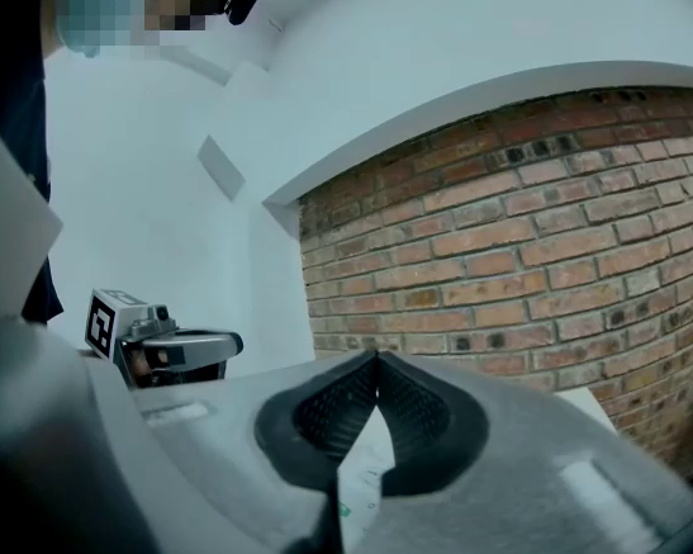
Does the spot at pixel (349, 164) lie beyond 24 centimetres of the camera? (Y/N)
Y
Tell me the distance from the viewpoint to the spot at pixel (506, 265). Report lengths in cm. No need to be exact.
33
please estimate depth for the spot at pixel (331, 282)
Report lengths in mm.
647
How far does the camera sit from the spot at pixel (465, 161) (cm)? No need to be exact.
37
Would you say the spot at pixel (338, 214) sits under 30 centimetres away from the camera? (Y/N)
N
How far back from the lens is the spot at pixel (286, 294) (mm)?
685
